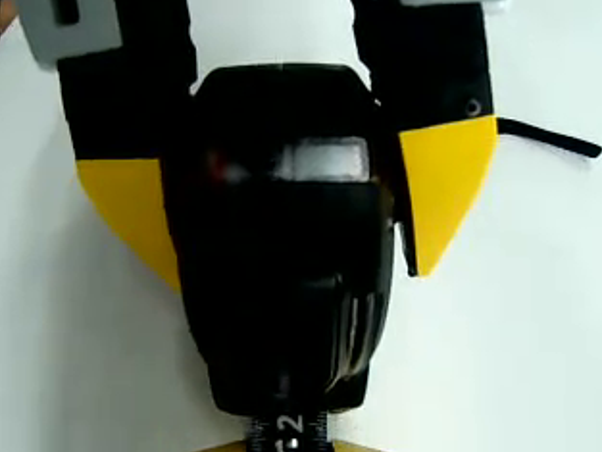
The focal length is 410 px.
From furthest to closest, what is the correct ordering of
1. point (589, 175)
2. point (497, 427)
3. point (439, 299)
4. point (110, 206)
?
1. point (589, 175)
2. point (439, 299)
3. point (497, 427)
4. point (110, 206)

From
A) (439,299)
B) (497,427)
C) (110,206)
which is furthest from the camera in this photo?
(439,299)

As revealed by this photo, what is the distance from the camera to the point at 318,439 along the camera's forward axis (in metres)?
0.11

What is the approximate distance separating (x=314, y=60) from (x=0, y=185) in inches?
7.25

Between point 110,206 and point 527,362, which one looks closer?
point 110,206

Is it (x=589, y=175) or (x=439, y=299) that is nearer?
(x=439, y=299)

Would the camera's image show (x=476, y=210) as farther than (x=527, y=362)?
Yes

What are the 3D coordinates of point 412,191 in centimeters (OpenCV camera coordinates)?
(2.2, -0.7, 7.9)

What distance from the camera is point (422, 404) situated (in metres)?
0.12

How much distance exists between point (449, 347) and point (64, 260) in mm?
158

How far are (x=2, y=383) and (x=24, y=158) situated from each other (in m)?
0.12

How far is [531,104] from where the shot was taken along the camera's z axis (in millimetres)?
195

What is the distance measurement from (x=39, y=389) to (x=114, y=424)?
0.04 meters

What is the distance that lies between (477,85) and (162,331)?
0.13 m

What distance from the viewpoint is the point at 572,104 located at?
0.647 feet

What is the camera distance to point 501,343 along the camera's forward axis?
13.3 centimetres

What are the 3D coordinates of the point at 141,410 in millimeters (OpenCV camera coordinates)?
(-56, 64, 123)

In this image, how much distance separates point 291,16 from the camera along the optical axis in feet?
0.76

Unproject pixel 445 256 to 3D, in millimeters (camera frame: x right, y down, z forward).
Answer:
(56, 11, 150)

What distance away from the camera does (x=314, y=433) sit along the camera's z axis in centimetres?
10.8

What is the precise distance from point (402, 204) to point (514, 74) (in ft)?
0.61

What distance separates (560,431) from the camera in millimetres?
114

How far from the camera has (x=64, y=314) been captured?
14.0cm
